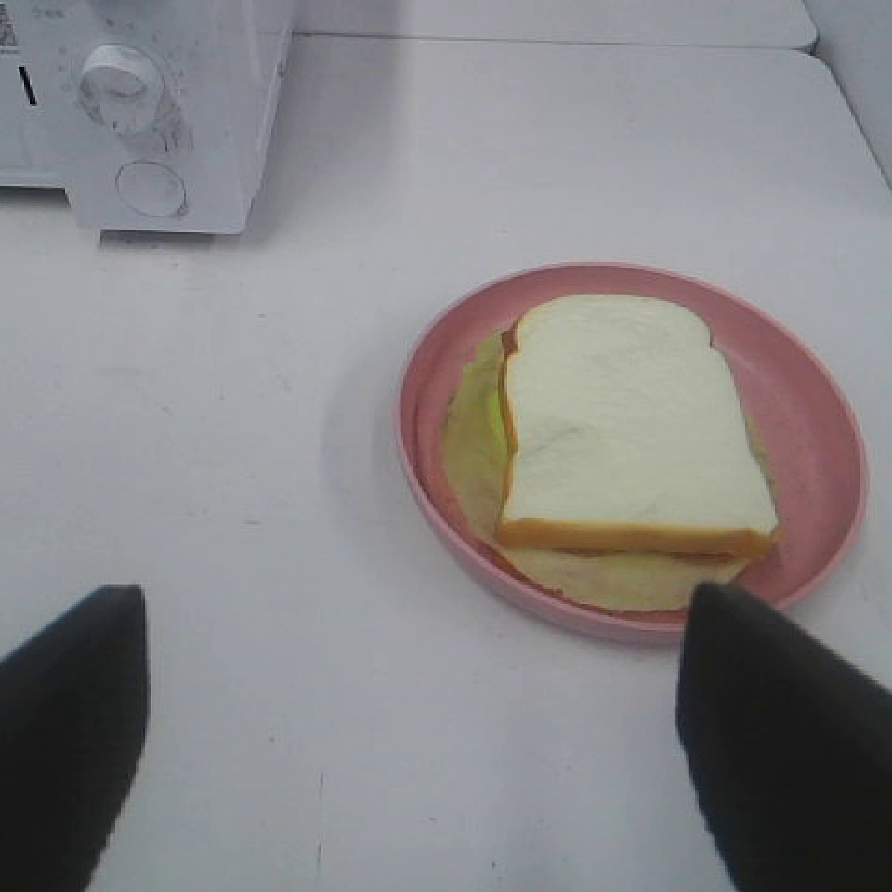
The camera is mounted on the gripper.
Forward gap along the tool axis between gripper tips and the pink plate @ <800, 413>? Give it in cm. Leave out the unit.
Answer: 31.6
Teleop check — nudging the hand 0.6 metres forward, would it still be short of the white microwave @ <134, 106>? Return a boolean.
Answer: False
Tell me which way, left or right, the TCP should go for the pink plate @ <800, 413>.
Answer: right
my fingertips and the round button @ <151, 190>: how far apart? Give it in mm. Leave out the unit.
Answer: 428
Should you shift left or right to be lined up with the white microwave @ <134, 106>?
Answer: left
